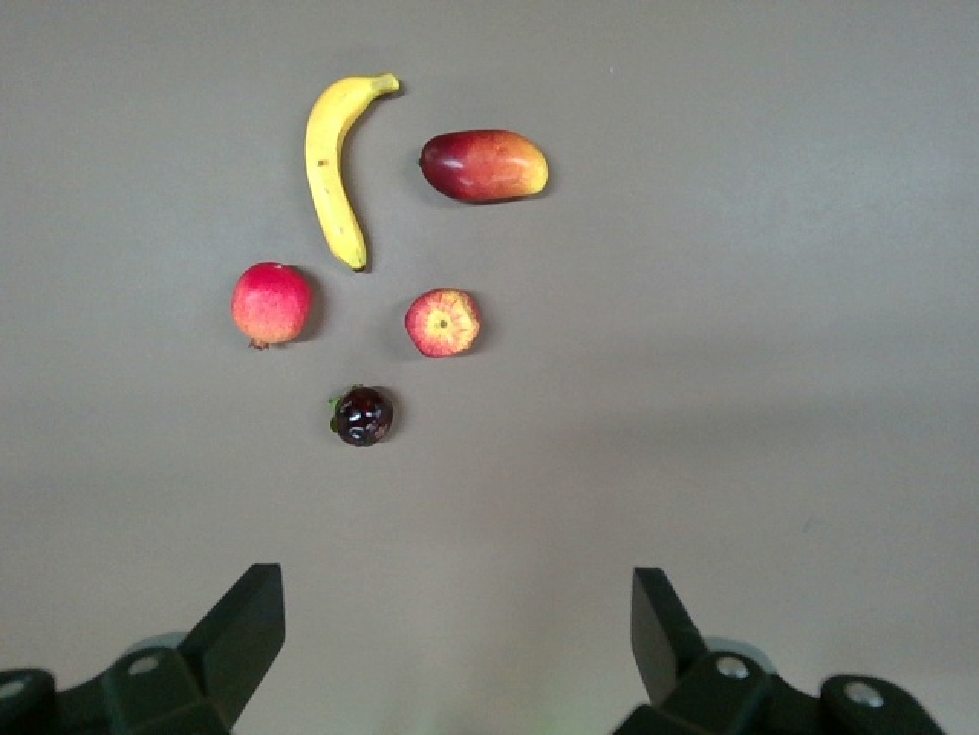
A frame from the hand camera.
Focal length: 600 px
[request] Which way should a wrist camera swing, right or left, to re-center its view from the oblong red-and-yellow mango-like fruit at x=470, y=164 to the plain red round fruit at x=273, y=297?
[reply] left
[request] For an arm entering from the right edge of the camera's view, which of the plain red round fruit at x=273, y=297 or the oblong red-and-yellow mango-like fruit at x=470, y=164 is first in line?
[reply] the oblong red-and-yellow mango-like fruit
